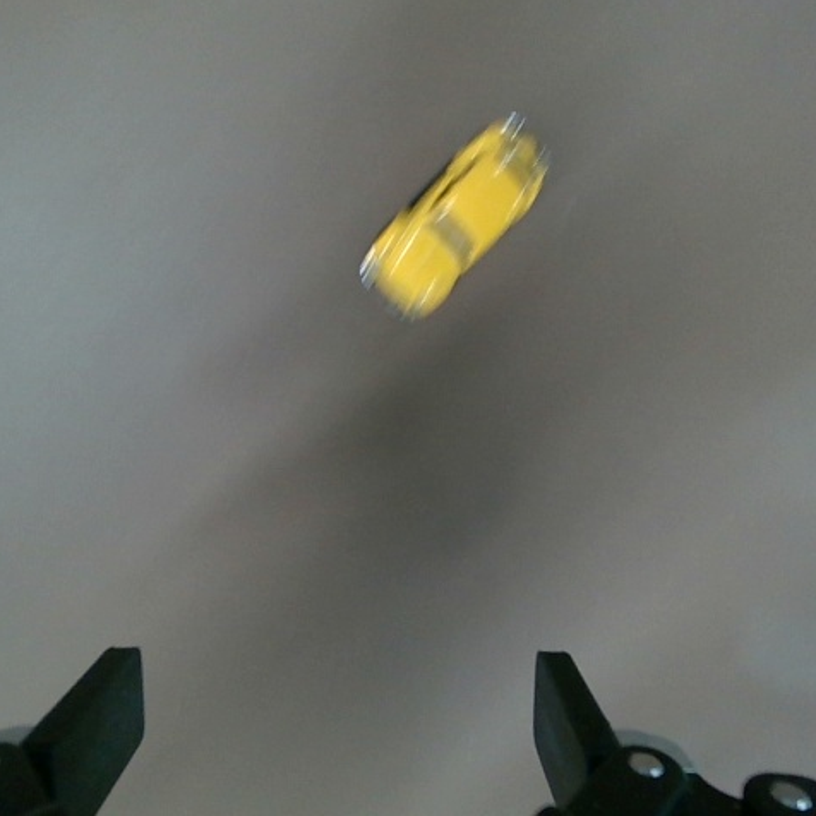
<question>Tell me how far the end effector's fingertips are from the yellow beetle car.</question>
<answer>approximately 0.252 m</answer>
